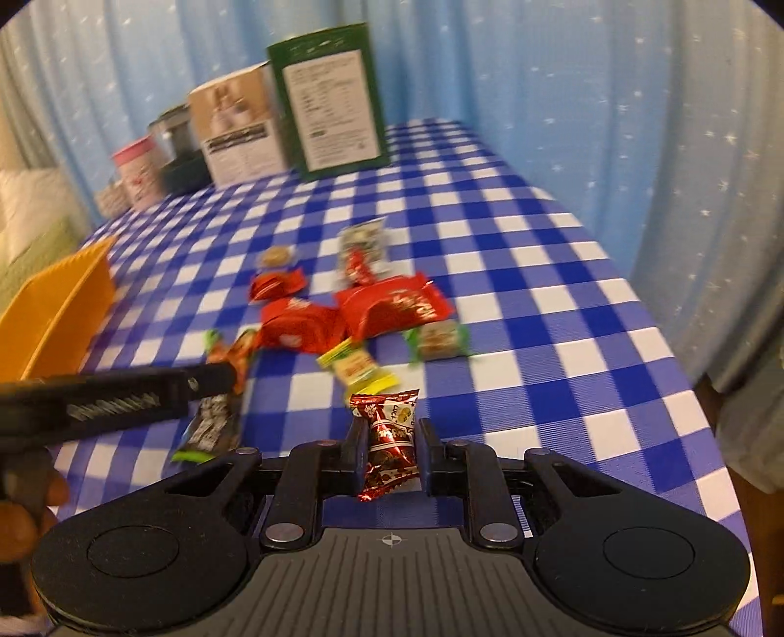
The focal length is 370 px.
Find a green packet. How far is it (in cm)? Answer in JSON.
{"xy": [445, 339], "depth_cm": 21.5}
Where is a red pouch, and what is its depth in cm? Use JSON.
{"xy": [396, 304], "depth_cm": 22.7}
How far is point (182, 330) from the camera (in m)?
0.283
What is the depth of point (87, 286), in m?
0.284
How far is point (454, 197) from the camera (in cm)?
35.8
